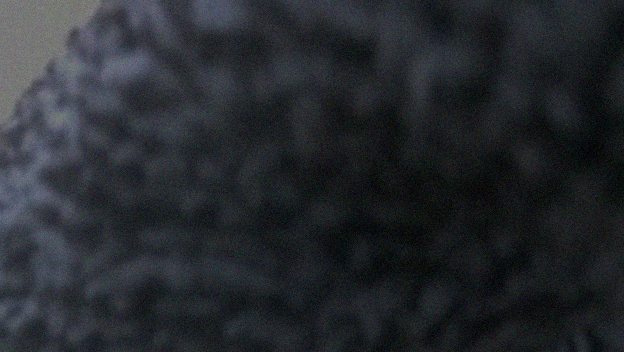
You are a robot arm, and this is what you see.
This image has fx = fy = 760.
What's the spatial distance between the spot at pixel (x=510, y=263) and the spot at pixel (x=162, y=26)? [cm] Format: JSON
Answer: {"answer_cm": 2.6}
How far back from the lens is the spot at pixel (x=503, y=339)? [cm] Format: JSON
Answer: {"answer_cm": 5.0}
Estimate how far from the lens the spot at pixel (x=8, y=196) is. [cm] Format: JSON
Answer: {"answer_cm": 5.2}
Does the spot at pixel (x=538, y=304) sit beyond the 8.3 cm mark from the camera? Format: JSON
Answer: {"answer": false}
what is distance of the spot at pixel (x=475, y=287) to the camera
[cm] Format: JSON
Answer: {"answer_cm": 4.8}
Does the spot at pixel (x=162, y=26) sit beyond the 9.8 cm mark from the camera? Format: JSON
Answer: {"answer": false}
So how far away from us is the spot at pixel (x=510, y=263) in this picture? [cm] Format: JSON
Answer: {"answer_cm": 4.7}
